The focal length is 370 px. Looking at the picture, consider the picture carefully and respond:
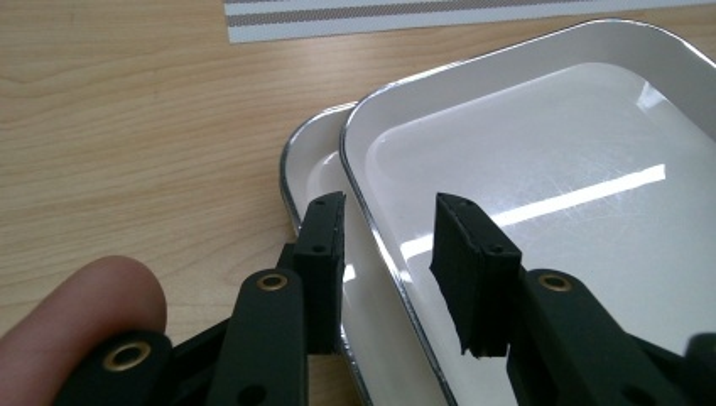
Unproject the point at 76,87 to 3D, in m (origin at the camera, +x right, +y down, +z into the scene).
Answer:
(-0.133, -0.055, 0.172)

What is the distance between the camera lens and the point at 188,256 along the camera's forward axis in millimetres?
135

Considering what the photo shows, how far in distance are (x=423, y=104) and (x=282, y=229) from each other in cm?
8.7

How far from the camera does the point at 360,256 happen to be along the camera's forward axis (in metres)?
0.129

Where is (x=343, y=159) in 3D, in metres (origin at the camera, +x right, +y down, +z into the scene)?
(-0.005, -0.016, 0.142)

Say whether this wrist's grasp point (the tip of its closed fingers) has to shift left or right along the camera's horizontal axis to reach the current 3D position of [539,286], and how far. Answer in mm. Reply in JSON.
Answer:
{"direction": "right", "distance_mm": 22}

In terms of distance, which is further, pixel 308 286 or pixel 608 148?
pixel 608 148

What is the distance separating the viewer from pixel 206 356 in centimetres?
6.3

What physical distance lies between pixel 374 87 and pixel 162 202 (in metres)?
0.115

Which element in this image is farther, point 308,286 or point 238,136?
point 238,136

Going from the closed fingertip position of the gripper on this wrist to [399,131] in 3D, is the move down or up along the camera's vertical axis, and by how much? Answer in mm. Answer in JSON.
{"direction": "up", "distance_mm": 40}

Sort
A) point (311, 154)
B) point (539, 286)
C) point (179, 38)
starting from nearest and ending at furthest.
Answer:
point (539, 286) → point (311, 154) → point (179, 38)

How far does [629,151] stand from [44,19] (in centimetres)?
30.4

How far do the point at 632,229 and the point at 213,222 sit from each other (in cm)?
16.9

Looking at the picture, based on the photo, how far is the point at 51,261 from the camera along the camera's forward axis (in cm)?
12.9

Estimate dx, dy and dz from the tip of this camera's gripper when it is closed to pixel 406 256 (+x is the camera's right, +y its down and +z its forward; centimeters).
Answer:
(0.7, 1.3, 2.0)

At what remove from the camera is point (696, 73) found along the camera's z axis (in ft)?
0.559

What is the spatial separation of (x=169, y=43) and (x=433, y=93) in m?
0.142

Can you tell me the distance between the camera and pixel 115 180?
0.486ft

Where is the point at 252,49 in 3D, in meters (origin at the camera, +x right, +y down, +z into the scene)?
(-0.056, -0.082, 0.197)

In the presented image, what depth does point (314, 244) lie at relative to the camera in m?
0.074

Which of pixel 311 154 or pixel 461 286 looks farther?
pixel 311 154

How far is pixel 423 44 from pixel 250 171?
5.10 inches

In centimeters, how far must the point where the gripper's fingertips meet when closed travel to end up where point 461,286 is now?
3.6

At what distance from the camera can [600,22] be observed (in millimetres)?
178

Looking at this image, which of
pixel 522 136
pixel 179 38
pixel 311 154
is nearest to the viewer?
pixel 311 154

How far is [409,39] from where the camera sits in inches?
8.49
